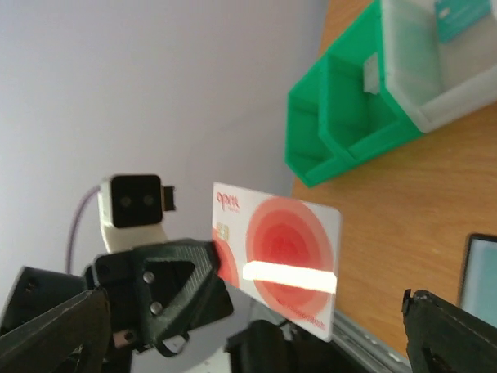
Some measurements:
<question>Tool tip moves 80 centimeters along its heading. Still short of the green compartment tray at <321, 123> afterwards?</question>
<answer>No</answer>
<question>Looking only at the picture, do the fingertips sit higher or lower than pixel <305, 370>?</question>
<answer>Higher</answer>
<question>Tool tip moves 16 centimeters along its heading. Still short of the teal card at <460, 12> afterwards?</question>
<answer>Yes</answer>
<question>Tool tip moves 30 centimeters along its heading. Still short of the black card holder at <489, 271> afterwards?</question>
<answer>No</answer>
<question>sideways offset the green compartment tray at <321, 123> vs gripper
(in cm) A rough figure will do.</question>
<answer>Right 9 centimeters</answer>
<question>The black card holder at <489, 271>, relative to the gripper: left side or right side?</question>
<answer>Right</answer>
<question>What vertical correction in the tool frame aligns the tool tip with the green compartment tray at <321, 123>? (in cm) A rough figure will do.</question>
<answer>Down 4 centimeters</answer>
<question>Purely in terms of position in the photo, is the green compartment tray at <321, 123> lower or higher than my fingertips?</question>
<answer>Higher</answer>
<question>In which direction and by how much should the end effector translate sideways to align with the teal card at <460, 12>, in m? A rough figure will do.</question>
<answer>Right 0.22 meters</answer>
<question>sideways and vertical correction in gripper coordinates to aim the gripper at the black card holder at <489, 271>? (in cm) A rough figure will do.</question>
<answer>Right 20 centimeters, down 11 centimeters</answer>
